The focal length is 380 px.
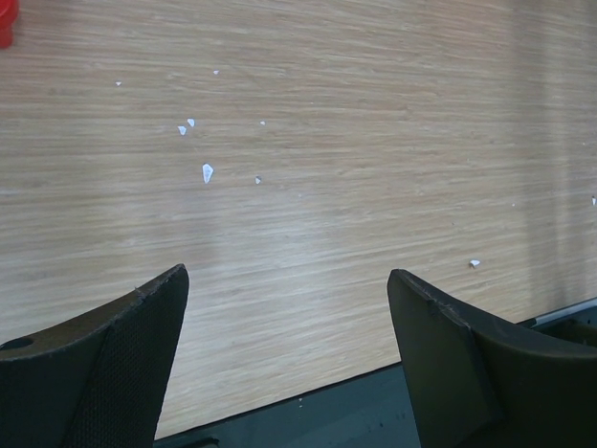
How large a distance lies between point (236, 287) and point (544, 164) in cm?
46.7

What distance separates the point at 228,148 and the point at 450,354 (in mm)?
284

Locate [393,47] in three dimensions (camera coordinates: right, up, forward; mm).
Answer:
(105, 195, 414)

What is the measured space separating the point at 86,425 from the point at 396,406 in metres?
0.408

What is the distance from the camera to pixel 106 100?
0.974ft

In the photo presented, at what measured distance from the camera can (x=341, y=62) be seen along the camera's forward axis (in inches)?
15.22

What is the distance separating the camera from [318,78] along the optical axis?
0.375 meters

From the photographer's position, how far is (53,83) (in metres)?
0.282

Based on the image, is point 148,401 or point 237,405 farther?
point 237,405

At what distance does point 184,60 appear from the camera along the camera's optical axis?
322 mm

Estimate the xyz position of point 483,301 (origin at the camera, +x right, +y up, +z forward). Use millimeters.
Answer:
(238, -99, 477)

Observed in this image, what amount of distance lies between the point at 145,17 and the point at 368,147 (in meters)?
0.238

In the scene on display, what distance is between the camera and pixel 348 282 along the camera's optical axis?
393 mm

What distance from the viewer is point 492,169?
0.482 meters

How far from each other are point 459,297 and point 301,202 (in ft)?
0.796

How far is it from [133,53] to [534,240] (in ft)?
1.755

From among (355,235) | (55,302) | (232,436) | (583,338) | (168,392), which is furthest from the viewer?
(583,338)

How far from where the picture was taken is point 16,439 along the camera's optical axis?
6.0 cm

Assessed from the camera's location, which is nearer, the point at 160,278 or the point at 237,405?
the point at 160,278

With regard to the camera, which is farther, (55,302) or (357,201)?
(357,201)

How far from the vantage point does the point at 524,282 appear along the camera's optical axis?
0.511 metres

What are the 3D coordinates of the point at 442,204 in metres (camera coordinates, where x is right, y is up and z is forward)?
(0.172, 0.023, 0.446)

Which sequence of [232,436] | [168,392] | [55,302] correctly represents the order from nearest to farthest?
[55,302] < [168,392] < [232,436]
